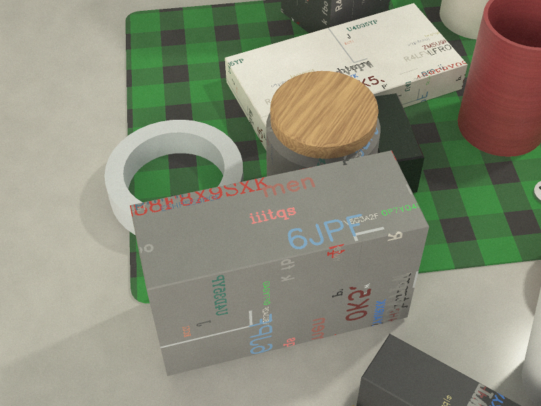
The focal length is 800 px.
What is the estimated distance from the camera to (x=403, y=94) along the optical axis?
0.661 m

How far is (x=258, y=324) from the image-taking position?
0.502 metres

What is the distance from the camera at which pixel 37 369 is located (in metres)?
0.528

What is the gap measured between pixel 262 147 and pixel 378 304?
184 millimetres

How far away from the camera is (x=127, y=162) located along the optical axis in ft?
2.006

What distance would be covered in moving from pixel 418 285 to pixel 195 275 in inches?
7.48

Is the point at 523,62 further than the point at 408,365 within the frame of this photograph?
Yes

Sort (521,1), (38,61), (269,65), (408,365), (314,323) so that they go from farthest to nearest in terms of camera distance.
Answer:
(38,61) > (269,65) > (521,1) > (314,323) > (408,365)

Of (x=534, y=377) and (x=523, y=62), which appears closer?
(x=534, y=377)

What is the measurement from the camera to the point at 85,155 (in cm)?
64.7

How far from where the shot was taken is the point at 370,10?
2.384 feet

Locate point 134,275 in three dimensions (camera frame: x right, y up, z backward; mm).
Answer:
(-97, -51, -572)

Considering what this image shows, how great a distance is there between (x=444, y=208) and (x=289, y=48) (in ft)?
0.632

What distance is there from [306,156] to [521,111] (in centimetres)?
18.4

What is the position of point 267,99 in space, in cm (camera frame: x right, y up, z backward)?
(-0.2, 8.2, -64.1)

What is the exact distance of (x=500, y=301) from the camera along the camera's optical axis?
21.96 inches

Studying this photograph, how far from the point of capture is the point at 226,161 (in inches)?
23.89
